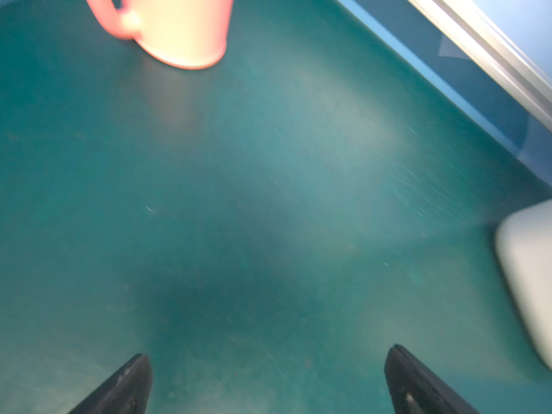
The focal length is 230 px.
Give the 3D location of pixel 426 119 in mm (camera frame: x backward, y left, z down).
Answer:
(-343, -213, -114)

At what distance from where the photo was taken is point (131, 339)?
5.33 inches

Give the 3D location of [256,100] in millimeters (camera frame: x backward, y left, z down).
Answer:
(-237, 21, -99)

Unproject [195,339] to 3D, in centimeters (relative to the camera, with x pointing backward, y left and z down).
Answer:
(-14.8, 5.4, 8.3)

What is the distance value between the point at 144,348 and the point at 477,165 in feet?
1.494

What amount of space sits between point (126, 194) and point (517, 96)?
0.462 meters

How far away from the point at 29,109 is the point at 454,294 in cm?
40.3

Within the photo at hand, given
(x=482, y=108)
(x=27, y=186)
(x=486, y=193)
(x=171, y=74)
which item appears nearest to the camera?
(x=27, y=186)

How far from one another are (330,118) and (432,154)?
158 millimetres

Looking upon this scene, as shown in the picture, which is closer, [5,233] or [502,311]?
[5,233]

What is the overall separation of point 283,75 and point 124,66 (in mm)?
154

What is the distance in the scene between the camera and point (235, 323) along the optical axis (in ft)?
0.528

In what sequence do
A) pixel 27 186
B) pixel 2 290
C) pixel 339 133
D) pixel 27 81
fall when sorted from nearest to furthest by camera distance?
pixel 2 290 → pixel 27 186 → pixel 27 81 → pixel 339 133

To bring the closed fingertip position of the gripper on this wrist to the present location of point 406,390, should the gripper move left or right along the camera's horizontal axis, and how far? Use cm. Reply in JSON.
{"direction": "right", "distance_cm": 4.7}

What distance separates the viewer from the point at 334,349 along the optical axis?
7.16 inches

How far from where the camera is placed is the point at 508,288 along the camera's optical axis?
0.287 metres

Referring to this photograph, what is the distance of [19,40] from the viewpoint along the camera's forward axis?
0.170 m

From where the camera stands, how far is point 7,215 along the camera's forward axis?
13.3 cm

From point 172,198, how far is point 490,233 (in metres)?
0.382

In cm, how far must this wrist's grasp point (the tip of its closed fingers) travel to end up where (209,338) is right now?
7.8

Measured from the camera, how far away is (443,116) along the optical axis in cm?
36.3

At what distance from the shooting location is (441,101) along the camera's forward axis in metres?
0.375

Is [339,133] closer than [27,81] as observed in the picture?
No

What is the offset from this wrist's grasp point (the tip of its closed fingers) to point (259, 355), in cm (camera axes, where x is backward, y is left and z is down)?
(-6.8, 0.7, 4.4)

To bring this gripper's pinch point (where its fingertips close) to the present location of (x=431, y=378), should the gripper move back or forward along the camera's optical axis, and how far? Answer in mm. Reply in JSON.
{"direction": "back", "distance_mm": 20}

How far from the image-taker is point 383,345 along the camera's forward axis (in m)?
0.199

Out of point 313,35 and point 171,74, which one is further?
point 313,35
